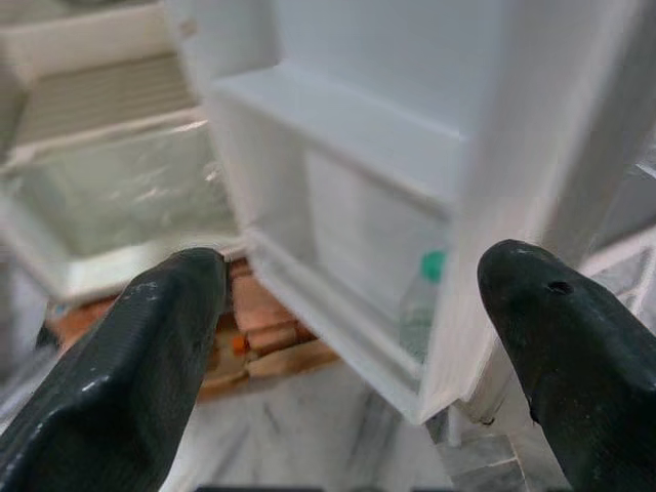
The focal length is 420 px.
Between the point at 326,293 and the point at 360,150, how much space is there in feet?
0.868

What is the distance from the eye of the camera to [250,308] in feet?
2.599

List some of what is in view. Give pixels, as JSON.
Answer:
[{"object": "clear bottle", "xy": [423, 301]}]

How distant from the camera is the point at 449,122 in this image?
0.988ft

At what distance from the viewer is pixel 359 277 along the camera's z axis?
55.7 cm

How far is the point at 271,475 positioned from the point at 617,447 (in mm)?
819

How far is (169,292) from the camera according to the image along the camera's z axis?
0.071 metres

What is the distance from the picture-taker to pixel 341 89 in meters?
0.371

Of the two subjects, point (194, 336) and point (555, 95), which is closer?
point (194, 336)

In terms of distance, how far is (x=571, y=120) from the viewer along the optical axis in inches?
7.98

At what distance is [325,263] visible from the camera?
24.08 inches

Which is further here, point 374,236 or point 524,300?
point 374,236

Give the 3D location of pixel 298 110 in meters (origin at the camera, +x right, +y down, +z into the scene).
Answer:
(-0.028, -0.117, 0.364)

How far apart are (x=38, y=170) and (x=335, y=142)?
1.562ft

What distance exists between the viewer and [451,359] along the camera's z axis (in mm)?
356

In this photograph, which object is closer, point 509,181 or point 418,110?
point 509,181

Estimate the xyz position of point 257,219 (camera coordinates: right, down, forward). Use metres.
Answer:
(-0.101, -0.034, 0.581)

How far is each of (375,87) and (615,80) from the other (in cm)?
18.6
